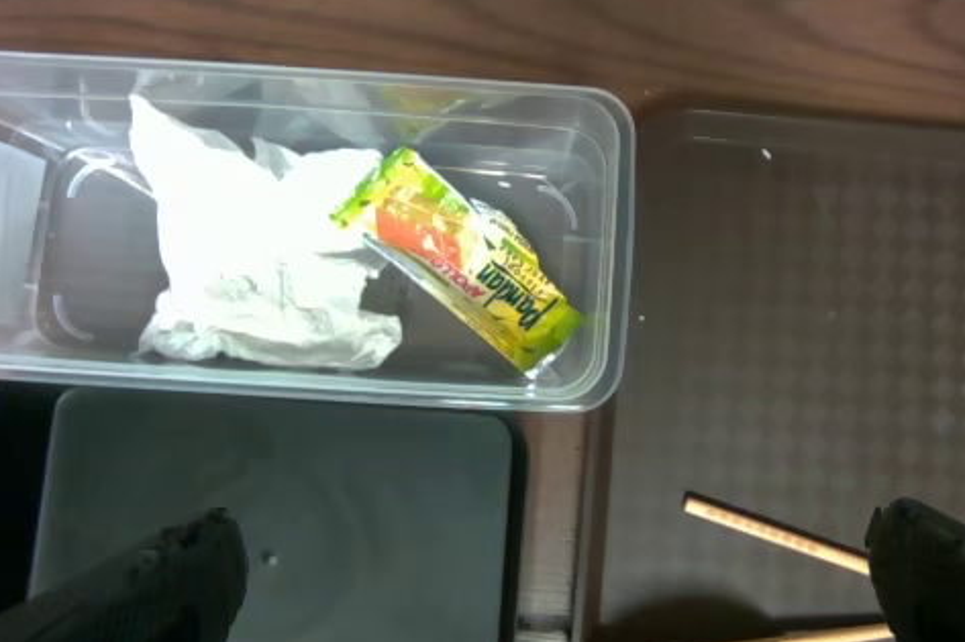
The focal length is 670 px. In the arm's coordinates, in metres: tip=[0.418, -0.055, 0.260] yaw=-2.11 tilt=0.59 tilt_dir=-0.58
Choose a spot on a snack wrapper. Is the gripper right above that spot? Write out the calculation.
Snack wrapper: at (449, 239)
Going straight down, the gripper lands at: (532, 430)
Gap right in the image ≈ -0.045 m
Gap up in the image ≈ 0.099 m
Image right, in the arm's axes = (cos(yaw), sin(yaw)) = (cos(-2.11), sin(-2.11)) = (-0.513, -0.858)
Image up, in the arm's axes = (-sin(yaw), cos(yaw)) = (0.858, -0.513)
Move = gap right × image right + gap up × image up = -0.045 × (-0.513, -0.858) + 0.099 × (0.858, -0.513) = (0.108, -0.012) m
Goal = tip + move = (0.418, -0.055) + (0.108, -0.012) = (0.526, -0.067) m
Distance to move = √(0.108² + (-0.012)²) = 0.109 m
Lined up (within 0.02 m)? 0.109 ≥ 0.02, so no
